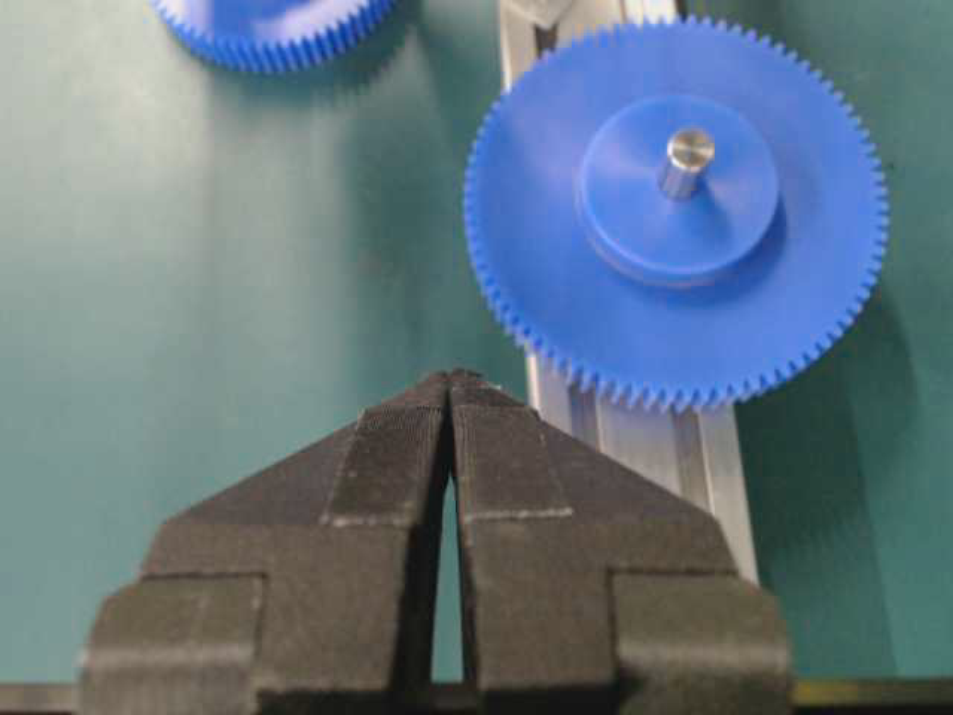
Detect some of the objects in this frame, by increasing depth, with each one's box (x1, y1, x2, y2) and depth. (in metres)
- metal shaft: [660, 128, 715, 200]; 0.249 m
- blue plastic gear: [465, 18, 889, 410]; 0.268 m
- aluminum rail: [499, 0, 758, 582]; 0.288 m

